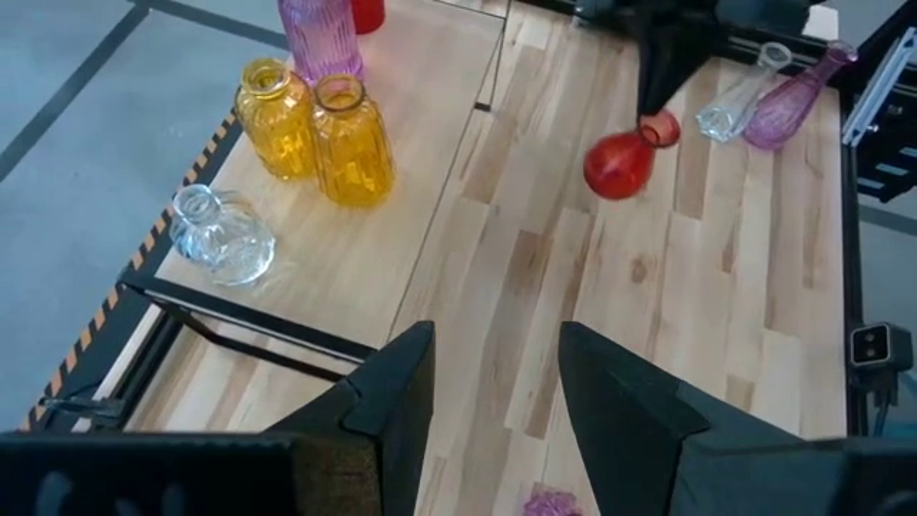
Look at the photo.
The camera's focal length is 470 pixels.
Which half of the photo, left or right, would you crop off to keep the red vase at (622, 152)? Answer in JSON. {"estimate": "left"}
After the yellow vase at (354, 174) and the red vase at (622, 152) trade places, the yellow vase at (354, 174) ends up on which side of where it started in the image, right or left? Answer in JSON. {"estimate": "right"}
